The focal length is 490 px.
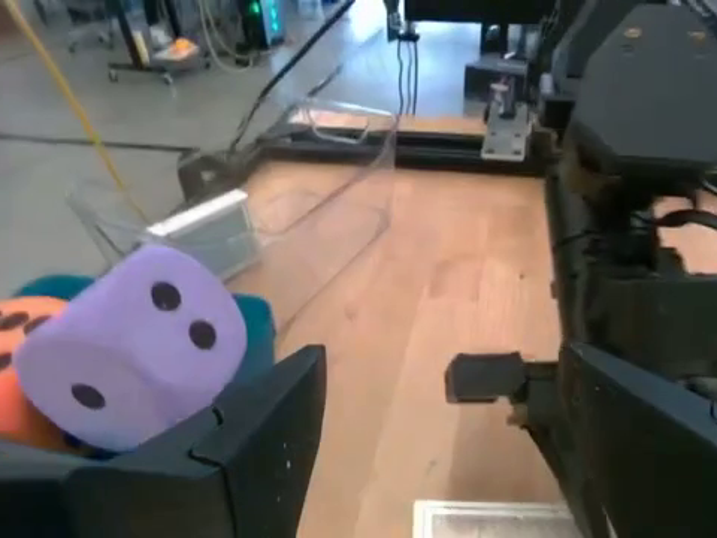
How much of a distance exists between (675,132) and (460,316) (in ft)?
0.768

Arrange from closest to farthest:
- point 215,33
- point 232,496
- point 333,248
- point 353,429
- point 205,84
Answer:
1. point 232,496
2. point 353,429
3. point 333,248
4. point 205,84
5. point 215,33

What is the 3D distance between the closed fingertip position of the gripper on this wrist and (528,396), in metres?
0.134

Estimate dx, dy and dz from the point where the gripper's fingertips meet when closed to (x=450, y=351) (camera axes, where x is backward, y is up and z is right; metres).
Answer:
(-0.246, -0.041, 0.050)

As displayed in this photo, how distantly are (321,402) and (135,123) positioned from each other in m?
3.756

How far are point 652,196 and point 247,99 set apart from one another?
3765 mm

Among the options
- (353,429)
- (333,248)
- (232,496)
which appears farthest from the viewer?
(333,248)

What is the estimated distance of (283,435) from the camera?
3.12 inches

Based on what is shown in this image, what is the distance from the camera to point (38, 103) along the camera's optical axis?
12.800 ft

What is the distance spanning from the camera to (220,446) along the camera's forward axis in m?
0.064

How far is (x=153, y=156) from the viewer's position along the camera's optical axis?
2937 millimetres

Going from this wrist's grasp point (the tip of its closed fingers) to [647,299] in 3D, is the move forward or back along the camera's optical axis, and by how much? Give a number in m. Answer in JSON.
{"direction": "forward", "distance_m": 0.073}

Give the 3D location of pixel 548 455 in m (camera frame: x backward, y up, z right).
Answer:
(-0.235, -0.094, 0.096)

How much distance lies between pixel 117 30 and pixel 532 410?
527.2cm

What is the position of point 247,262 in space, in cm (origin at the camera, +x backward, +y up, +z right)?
(-41.5, 0.6, -9.2)

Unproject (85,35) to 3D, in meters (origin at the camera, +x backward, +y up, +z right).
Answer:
(-4.990, 2.312, -2.683)

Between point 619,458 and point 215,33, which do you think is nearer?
point 619,458

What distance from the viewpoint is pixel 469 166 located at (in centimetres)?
57.1

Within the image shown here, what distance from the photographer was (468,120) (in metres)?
0.679

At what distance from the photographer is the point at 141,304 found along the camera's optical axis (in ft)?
0.782

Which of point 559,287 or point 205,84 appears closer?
point 559,287

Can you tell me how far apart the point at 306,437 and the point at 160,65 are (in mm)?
4648

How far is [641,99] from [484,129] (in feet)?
1.591

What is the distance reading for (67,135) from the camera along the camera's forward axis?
10.866 ft

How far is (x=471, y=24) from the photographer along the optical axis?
2.920 ft

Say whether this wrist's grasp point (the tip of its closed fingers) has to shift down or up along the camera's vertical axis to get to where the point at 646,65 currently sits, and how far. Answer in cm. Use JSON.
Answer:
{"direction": "up", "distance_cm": 10.1}

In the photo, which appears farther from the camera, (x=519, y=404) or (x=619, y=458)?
(x=519, y=404)
